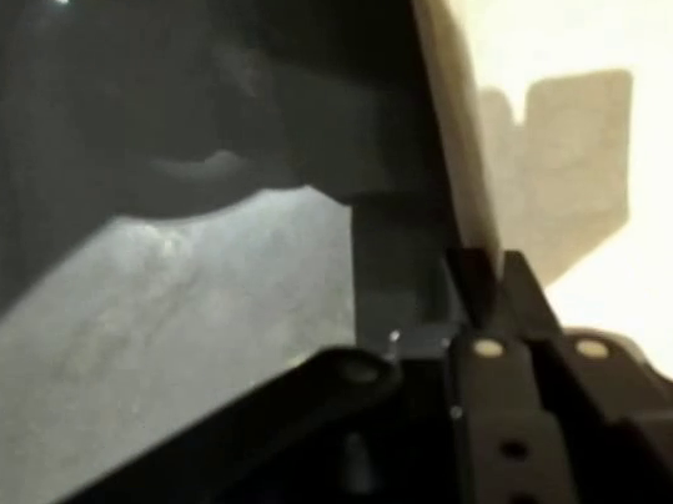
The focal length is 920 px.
### Does the camera see the spot at x=537, y=255 at a greater distance than the spot at x=421, y=241? (Y/N)
N

### Which is more close to camera, the spot at x=536, y=262 or the spot at x=357, y=499?
The spot at x=357, y=499

### Judging from the image, how far is the spot at x=201, y=381 from the spot at x=357, y=499? Roughly is fine.
112 mm

